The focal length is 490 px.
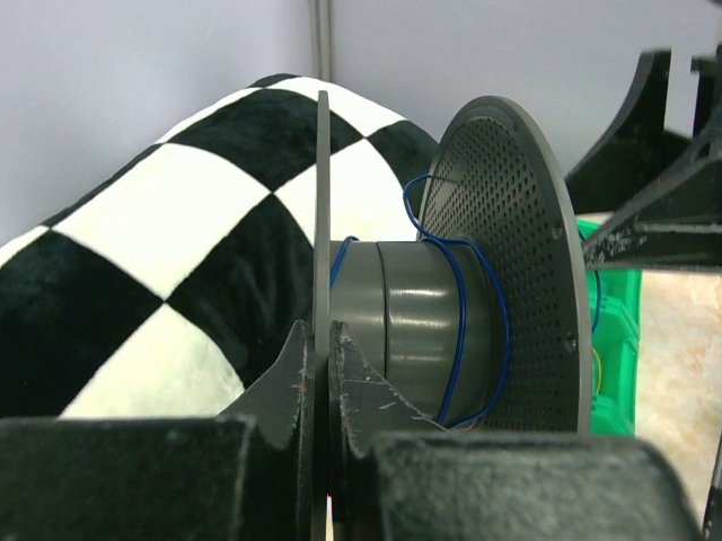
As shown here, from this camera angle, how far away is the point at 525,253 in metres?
0.151

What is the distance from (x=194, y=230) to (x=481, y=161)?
315mm

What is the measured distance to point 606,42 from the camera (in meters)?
0.653

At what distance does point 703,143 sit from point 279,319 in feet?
1.097

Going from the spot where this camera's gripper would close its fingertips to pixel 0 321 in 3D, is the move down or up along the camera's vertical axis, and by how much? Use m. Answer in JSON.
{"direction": "down", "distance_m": 0.024}

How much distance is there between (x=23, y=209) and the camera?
20.76 inches

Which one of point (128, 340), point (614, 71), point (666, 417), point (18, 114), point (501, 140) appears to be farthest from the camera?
point (614, 71)

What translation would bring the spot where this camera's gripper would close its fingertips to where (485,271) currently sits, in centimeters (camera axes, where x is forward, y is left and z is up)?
(3.1, -5.6, 1.9)

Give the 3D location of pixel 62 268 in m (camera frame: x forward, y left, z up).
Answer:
(0.407, 0.262, 0.002)

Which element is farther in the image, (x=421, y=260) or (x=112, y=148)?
(x=112, y=148)

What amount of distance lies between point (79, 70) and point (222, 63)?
22.9cm

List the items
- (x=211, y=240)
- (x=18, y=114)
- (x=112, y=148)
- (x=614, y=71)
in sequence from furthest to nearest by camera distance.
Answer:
1. (x=614, y=71)
2. (x=112, y=148)
3. (x=18, y=114)
4. (x=211, y=240)

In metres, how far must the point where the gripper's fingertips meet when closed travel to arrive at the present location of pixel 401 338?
0.035

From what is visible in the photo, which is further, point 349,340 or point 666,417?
point 666,417

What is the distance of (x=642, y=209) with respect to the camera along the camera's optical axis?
0.256 metres

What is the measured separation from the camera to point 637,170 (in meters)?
0.334

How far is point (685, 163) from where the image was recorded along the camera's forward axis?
24.6cm

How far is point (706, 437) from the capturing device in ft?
1.746

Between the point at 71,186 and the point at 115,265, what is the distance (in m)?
0.239

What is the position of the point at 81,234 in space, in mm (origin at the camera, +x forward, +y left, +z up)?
(431, 258, 33)

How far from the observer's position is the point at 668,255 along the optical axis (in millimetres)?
267

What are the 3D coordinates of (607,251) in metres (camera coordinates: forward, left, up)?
(0.270, -0.131, 0.010)

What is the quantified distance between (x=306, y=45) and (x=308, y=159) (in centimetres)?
44.8

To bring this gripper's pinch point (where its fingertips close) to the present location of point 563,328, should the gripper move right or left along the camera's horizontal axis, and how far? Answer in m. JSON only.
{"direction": "right", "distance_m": 0.063}

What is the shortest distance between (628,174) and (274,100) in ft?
1.252

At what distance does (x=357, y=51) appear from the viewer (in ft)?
2.811

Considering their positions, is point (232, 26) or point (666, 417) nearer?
point (666, 417)
